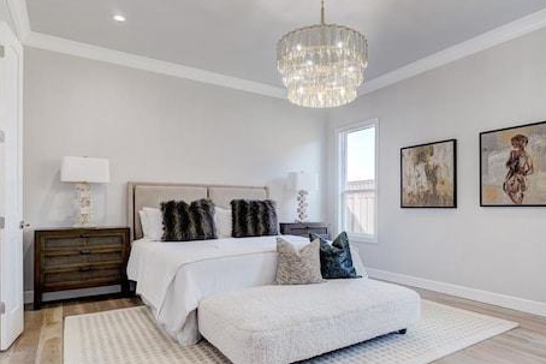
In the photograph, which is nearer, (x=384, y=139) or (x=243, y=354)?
(x=243, y=354)

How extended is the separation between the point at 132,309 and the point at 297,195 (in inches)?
120

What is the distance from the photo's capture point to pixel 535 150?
3373 millimetres

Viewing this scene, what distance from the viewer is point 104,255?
4.14 meters

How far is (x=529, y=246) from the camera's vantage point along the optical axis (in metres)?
3.37

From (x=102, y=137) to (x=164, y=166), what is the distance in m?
0.78

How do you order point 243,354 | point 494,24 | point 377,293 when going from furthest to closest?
point 494,24, point 377,293, point 243,354

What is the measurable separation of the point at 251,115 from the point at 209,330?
378 centimetres

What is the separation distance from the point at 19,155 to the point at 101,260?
145 cm

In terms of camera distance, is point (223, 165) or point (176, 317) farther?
point (223, 165)

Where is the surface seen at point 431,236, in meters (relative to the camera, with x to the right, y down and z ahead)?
(2.03, 0.70, 4.36)

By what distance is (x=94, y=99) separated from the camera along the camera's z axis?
4.58 meters

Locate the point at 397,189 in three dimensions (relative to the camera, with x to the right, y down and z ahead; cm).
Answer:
(176, 11, 488)

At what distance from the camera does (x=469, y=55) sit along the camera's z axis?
160 inches

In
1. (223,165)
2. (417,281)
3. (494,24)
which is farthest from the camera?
(223,165)

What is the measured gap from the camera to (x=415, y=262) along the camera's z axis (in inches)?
178

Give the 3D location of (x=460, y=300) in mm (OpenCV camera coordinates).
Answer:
(2131, 1355, 3784)

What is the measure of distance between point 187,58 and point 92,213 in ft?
7.39

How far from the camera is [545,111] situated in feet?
11.0

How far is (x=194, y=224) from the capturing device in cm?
421

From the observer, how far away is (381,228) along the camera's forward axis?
505cm

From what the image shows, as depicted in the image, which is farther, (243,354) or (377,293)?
(377,293)

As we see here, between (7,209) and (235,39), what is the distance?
276cm
